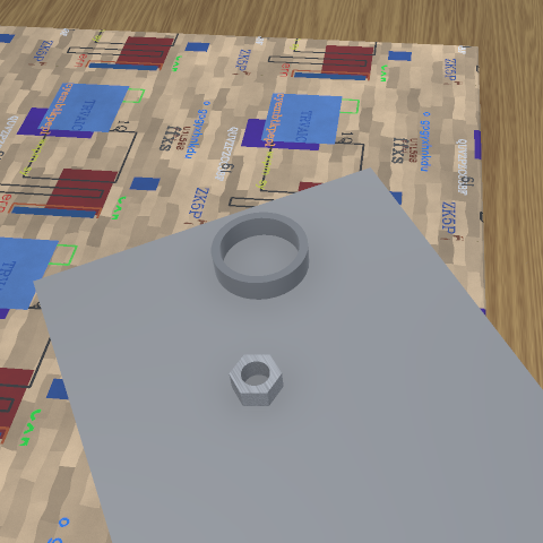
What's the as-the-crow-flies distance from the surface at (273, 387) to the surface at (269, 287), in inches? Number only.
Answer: 4.4
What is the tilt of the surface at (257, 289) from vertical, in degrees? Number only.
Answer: 1
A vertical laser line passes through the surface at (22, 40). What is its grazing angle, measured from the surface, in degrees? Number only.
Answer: 90
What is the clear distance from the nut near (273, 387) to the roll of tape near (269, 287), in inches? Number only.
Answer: 3.0
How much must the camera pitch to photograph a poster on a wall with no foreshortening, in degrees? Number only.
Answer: 48
